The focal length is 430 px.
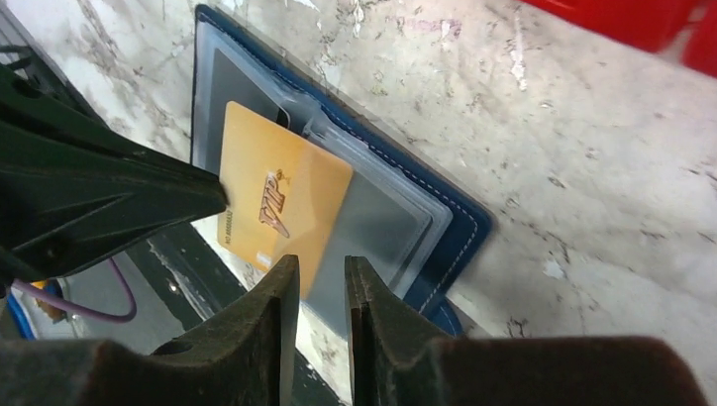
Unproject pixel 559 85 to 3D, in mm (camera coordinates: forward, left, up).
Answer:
(111, -51, 30)

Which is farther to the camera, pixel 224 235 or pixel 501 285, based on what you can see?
pixel 224 235

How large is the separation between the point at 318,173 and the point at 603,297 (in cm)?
10.0

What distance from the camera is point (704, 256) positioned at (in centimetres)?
10.3

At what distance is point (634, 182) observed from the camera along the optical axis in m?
0.11

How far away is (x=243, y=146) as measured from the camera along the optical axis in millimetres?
168

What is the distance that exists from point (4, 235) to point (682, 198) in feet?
0.69

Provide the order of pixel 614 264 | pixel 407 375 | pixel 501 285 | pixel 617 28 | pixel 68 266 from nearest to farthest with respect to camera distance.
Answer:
pixel 407 375, pixel 617 28, pixel 614 264, pixel 501 285, pixel 68 266

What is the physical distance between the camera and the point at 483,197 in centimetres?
13.6

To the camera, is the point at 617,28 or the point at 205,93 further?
the point at 205,93

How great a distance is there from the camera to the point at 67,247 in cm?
17.4

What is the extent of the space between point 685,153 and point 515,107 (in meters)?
0.04

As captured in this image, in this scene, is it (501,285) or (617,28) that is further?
(501,285)

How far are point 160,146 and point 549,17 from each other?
9.67 inches

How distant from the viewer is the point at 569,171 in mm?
116

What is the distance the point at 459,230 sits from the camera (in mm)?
140

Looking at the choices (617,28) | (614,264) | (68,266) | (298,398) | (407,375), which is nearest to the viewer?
(407,375)

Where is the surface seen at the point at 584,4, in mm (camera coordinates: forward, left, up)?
(97, -50, 44)

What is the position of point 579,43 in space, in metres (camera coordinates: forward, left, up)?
(0.105, -0.053, 0.039)

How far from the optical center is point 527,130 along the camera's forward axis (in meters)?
0.12

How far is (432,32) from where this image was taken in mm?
129

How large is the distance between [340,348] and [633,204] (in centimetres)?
15.2

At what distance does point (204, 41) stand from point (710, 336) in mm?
202
